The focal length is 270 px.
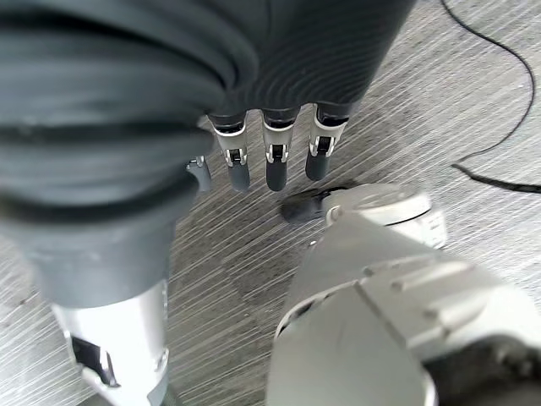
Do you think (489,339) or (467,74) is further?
(467,74)

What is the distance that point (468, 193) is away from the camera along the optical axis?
560 mm

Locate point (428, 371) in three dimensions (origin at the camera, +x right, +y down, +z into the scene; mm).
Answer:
(53, 49, 84)

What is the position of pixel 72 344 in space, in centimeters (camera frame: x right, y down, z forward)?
(-3.8, 2.6, 5.5)

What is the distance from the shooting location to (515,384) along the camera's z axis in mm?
73

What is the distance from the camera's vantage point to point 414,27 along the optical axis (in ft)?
1.734

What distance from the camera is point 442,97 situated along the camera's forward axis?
538mm

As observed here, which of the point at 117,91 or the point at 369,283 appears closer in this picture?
the point at 117,91

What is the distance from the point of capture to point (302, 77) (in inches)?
3.22

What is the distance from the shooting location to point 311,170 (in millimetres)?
213

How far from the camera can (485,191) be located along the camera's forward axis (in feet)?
1.809

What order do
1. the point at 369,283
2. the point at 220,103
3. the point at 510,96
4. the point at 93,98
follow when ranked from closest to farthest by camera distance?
the point at 93,98
the point at 220,103
the point at 369,283
the point at 510,96

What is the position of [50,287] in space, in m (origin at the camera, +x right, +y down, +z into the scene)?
(-0.036, 0.012, 0.046)

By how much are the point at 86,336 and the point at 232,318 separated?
0.678 meters

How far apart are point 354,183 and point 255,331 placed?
436mm

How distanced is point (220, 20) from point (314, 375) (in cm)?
11.9

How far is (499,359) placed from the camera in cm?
7.9

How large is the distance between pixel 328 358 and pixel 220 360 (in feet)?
2.313

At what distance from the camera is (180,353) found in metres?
0.748

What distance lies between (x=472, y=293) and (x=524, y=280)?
67.8 centimetres

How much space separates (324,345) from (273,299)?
556 millimetres

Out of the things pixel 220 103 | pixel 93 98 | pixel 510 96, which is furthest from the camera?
pixel 510 96

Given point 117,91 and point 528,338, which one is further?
point 528,338
